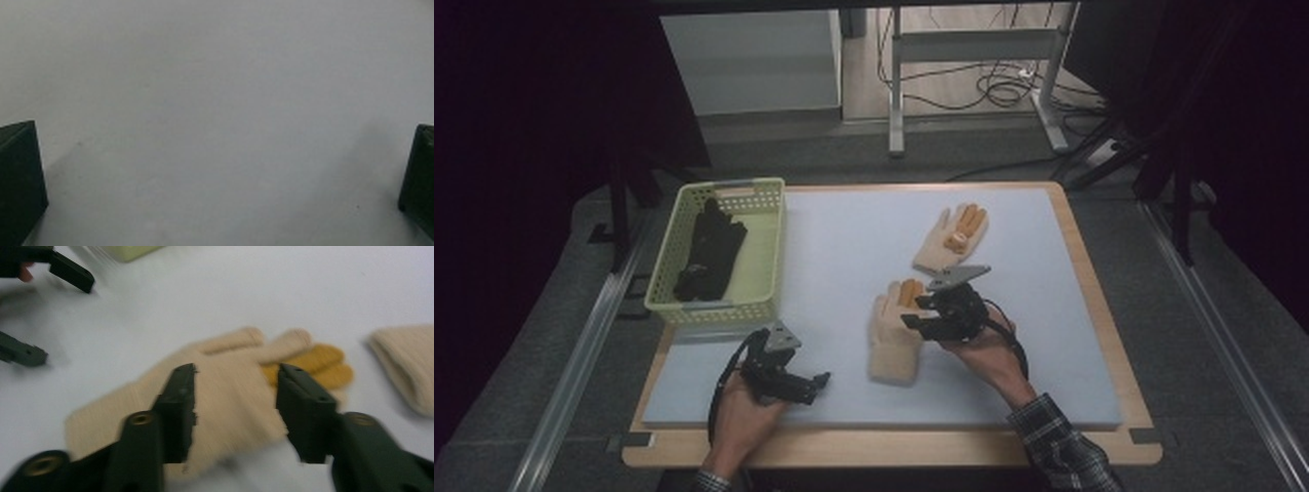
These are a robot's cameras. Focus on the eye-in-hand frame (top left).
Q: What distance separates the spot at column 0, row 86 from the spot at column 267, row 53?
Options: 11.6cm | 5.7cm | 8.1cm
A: 8.1cm
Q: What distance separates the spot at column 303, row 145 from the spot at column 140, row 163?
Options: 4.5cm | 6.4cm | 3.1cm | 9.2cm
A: 4.5cm
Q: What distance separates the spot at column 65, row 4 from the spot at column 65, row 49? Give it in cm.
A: 1.9cm
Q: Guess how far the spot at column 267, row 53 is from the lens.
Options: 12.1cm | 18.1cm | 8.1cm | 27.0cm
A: 12.1cm
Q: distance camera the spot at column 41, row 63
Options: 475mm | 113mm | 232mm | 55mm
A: 113mm
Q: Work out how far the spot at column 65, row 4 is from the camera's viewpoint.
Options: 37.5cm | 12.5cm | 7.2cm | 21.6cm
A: 12.5cm
